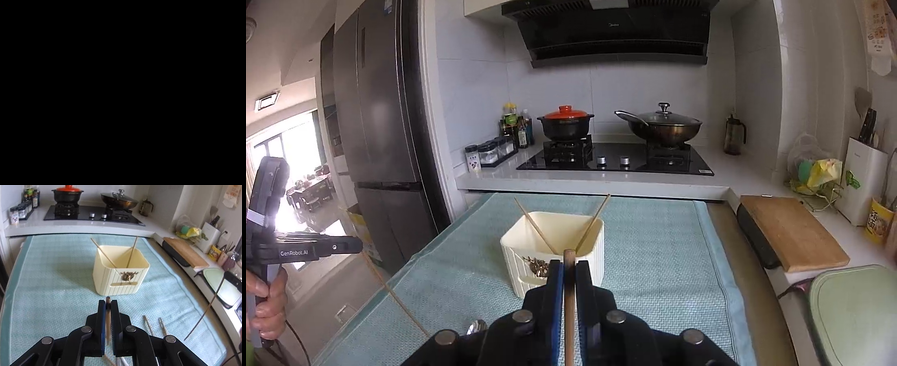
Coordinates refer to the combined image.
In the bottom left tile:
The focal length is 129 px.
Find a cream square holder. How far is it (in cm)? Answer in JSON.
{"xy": [120, 270], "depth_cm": 36.8}
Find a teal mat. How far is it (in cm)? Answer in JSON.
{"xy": [50, 291], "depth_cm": 39.8}
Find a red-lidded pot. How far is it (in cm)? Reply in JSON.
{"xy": [68, 193], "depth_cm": 74.6}
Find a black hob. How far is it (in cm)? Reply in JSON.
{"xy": [91, 214], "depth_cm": 81.5}
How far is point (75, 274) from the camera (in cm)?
48.7
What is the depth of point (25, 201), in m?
0.773
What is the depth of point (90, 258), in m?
0.584
